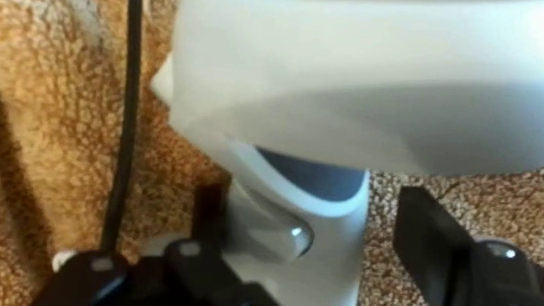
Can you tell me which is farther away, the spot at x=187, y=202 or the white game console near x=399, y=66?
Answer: My answer is the spot at x=187, y=202.
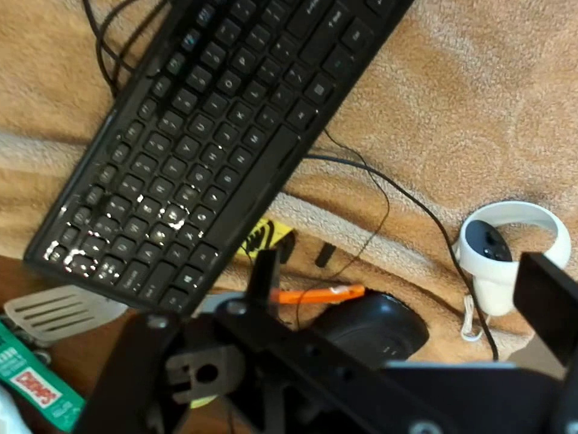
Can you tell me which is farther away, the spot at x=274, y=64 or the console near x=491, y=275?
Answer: My answer is the console near x=491, y=275.
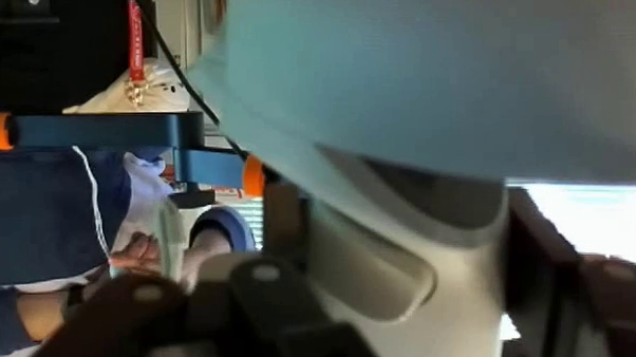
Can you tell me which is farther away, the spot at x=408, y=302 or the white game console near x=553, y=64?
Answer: My answer is the spot at x=408, y=302.
